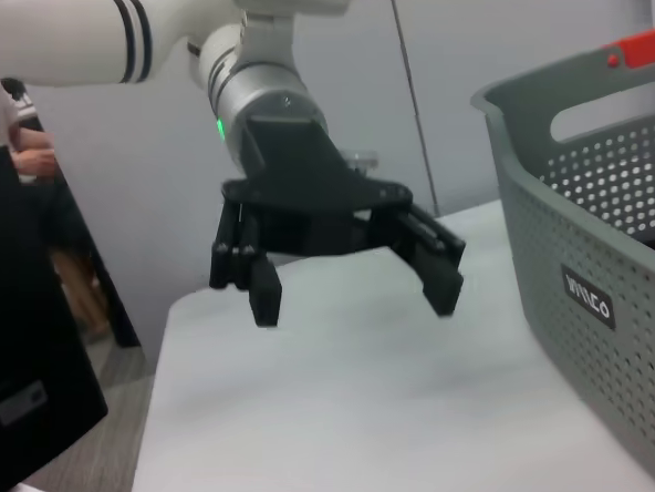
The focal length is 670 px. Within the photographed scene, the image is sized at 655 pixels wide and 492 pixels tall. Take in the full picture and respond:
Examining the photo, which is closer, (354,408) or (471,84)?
(354,408)

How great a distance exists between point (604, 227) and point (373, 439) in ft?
0.729

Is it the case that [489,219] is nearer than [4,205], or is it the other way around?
[4,205]

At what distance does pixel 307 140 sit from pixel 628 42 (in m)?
0.281

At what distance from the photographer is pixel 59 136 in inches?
28.05

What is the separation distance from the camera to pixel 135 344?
7.724 feet

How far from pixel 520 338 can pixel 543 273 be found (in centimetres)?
10.3

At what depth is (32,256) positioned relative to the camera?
26.07 inches

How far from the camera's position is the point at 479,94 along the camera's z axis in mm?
479

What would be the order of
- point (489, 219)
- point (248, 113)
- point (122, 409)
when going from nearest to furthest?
point (248, 113), point (489, 219), point (122, 409)

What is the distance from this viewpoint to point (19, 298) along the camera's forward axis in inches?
26.16

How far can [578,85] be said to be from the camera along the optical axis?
1.684 ft

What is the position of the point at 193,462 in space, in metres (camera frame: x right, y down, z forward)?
(-0.098, 0.158, 0.497)

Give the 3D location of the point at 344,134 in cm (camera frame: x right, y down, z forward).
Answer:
(1.9, -12.4, 74.7)

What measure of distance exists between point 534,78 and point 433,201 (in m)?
0.301

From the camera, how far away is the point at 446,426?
456 mm

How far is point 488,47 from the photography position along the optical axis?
2.386 feet

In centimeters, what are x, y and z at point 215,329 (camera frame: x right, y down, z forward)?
(-11.2, 8.3, 67.2)

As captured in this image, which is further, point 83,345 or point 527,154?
point 83,345

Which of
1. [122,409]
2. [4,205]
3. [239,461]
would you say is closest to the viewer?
[239,461]

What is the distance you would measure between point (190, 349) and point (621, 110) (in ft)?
1.815

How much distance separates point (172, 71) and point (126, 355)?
5.775ft

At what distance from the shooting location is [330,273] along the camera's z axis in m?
0.715
